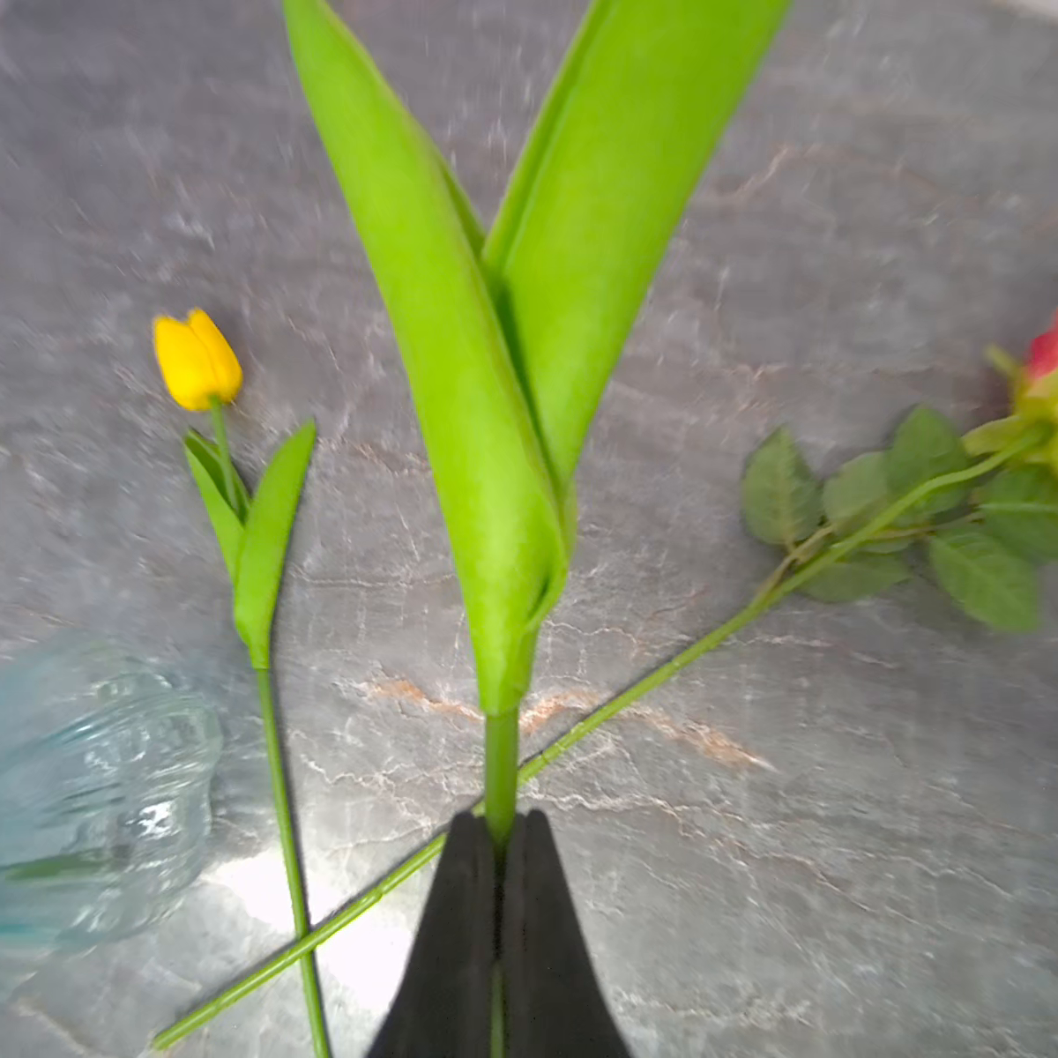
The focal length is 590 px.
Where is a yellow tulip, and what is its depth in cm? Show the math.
Position in the image: (197, 360)
Opposite edges: (162, 371), (230, 348)
Apparent span = √((230 - 162)² + (371 - 348)²) = 72 px
True span ≈ 3.3 cm
Depth = focal length · true span / apparent span = 590 · 3.3 / 72 = 27.0 cm
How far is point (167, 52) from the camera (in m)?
0.367
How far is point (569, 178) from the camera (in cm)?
7.4
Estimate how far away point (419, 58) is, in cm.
35.0
